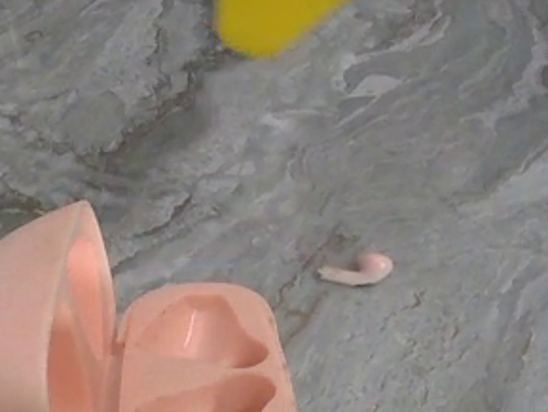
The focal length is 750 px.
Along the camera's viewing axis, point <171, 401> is 3 inches out.
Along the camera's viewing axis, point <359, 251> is 14 inches out.
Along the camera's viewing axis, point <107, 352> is 3 inches out.
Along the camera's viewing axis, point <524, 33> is 20 inches out.
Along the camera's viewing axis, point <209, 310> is 4 inches out.
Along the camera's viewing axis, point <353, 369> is 12 inches out.
